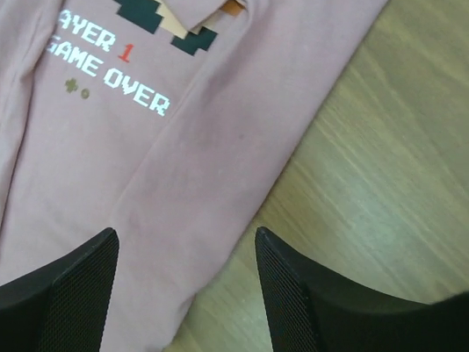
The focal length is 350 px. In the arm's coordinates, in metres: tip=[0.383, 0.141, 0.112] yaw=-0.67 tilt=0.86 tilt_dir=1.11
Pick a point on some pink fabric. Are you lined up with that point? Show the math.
Pink fabric: at (29, 166)
Spot straight below the gripper: (220, 213)
Gap right in the image ≈ -0.158 m
Gap up in the image ≈ 0.035 m
Image right, in the arm's axes = (cos(yaw), sin(yaw)) = (cos(-0.67), sin(-0.67)) = (0.784, -0.621)
Image up, in the arm's axes = (-sin(yaw), cos(yaw)) = (0.621, 0.784)
Move = gap right × image right + gap up × image up = -0.158 × (0.784, -0.621) + 0.035 × (0.621, 0.784) = (-0.102, 0.126) m
Target = tip + move = (0.383, 0.141) + (-0.102, 0.126) = (0.281, 0.267) m
Length of the move = √((-0.102)² + 0.126²) = 0.162 m
Lined up (within 0.02 m)? 0.162 ≥ 0.02, so no
